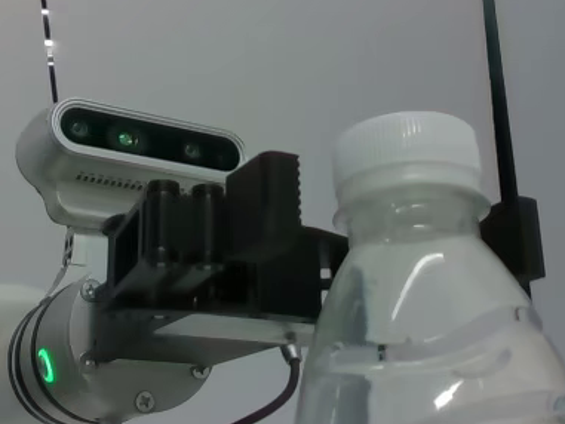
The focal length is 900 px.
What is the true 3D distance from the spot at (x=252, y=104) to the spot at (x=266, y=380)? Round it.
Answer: 24 cm
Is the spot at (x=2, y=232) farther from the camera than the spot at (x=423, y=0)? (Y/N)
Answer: N
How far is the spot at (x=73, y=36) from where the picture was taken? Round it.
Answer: 74 cm
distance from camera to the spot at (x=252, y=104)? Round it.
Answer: 79 cm
